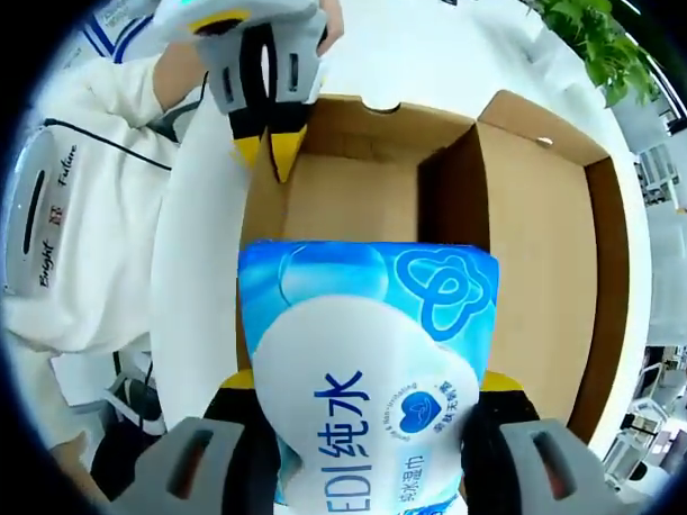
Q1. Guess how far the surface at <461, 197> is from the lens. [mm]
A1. 168

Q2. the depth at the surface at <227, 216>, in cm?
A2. 22.6

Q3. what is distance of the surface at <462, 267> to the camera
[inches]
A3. 2.9

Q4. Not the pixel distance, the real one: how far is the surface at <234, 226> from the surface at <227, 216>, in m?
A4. 0.015

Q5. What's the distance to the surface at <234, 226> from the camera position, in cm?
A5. 22.4

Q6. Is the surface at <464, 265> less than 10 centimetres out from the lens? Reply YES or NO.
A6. YES

